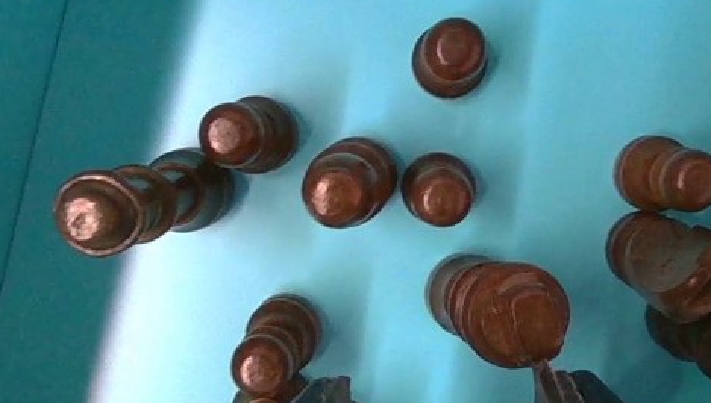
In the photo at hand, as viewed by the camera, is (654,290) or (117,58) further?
(117,58)

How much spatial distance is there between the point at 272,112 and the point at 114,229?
44 mm

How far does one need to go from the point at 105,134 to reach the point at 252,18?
0.130ft

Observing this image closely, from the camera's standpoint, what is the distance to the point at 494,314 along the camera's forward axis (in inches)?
3.52

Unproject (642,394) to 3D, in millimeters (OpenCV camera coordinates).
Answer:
(64, 43, 139)

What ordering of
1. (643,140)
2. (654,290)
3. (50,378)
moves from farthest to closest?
(50,378), (643,140), (654,290)

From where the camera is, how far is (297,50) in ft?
0.456

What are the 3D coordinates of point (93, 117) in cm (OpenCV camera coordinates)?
(-5.4, -1.8, 14.5)

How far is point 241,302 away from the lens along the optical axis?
14.6 centimetres

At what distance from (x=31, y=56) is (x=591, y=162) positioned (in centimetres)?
11.6

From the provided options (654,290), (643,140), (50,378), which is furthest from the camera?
(50,378)

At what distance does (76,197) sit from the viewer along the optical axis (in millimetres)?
98

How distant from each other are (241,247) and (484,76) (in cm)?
6.4

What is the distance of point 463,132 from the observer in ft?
0.451

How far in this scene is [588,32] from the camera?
13.2cm

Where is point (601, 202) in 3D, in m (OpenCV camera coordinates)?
(0.053, 0.000, 0.136)

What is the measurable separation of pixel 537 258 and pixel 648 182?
0.029 meters

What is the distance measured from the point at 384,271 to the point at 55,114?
77mm

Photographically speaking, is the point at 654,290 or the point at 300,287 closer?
the point at 654,290

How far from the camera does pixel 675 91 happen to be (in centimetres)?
13.2

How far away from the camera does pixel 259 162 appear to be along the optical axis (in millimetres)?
128

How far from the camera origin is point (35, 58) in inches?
5.46

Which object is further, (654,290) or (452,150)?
(452,150)
